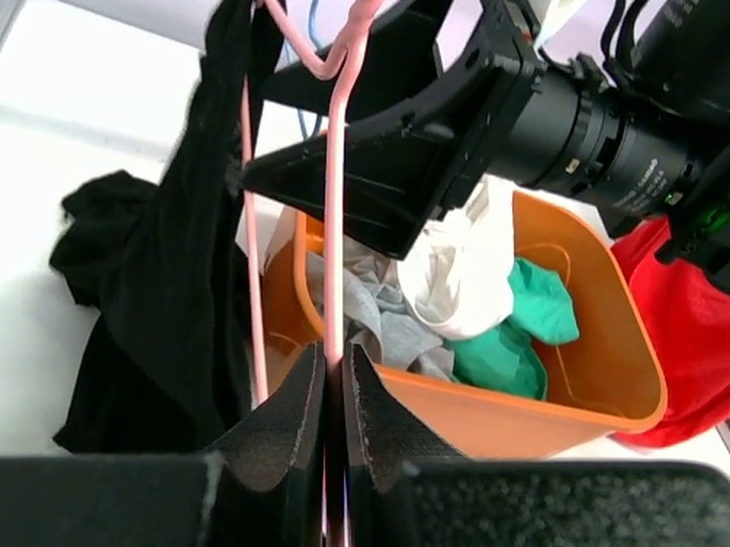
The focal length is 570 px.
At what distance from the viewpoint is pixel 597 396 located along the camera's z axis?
0.607 meters

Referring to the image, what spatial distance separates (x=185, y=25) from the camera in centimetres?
82.4

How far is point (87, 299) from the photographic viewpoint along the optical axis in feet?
1.642

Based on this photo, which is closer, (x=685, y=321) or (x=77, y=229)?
(x=77, y=229)

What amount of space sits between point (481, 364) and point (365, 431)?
52.1 centimetres

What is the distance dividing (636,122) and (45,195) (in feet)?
1.764

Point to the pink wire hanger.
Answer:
(337, 218)

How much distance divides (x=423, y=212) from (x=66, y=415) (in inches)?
14.35

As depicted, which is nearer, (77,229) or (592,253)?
(77,229)

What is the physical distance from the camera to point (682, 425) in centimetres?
72.5

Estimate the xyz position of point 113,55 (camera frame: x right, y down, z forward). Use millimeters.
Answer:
(-330, -286, 734)

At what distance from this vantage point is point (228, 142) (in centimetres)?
25.9

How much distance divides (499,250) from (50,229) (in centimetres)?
44.5

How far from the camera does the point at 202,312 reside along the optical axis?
269 mm

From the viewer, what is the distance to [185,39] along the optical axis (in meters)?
0.841

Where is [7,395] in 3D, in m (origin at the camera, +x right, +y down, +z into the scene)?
(-0.284, 0.097, 0.436)

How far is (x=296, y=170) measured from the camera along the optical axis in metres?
0.242

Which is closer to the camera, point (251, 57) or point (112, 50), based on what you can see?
point (251, 57)
